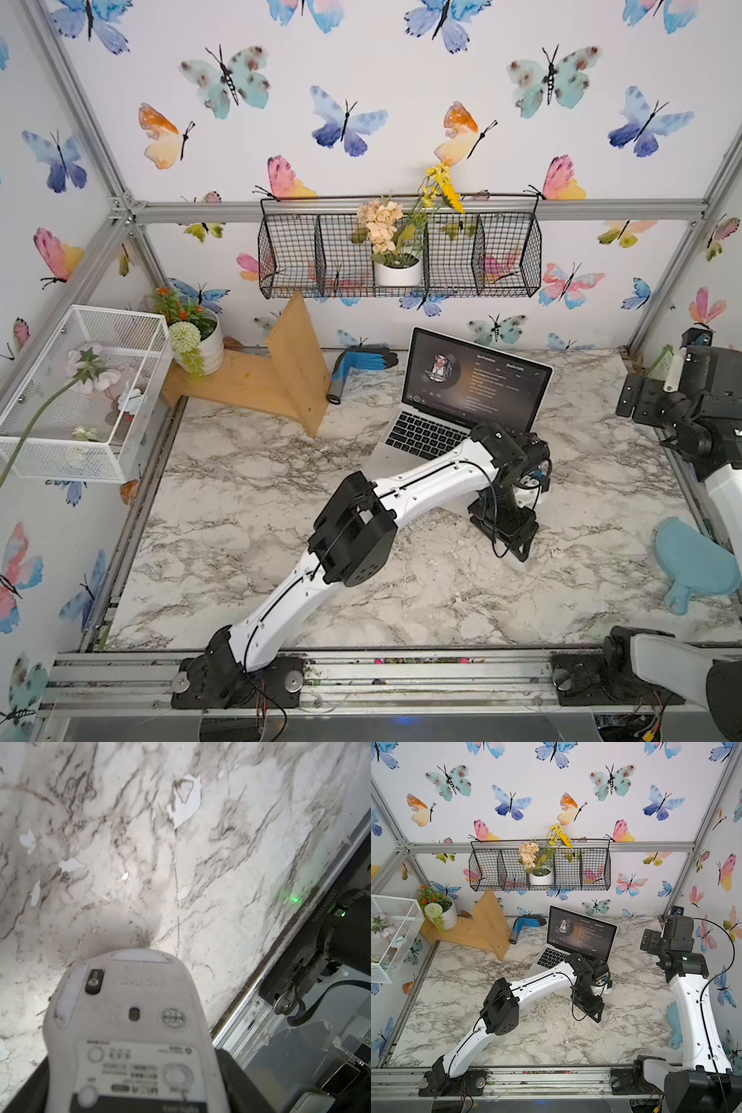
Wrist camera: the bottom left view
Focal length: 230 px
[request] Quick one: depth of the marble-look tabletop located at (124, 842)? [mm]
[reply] From the lens, the marble-look tabletop located at (124, 842) is about 116 millimeters away.
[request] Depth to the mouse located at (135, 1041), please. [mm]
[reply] The z-distance from the camera to the mouse located at (135, 1041) is 70 millimeters.
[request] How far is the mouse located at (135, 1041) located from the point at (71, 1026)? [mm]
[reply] The mouse located at (135, 1041) and the point at (71, 1026) sit about 22 millimeters from each other.
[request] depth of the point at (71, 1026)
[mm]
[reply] From the lens, the point at (71, 1026) is about 70 millimeters away.
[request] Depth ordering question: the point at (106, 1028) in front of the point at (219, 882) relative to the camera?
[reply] Yes
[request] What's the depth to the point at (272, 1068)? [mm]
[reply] By my estimate, the point at (272, 1068) is 364 millimeters from the camera.
